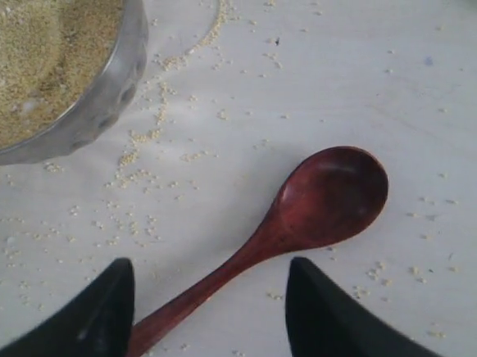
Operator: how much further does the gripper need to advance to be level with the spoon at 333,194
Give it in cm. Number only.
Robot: 7.5
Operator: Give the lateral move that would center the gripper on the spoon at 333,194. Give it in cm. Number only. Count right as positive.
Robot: 5.9
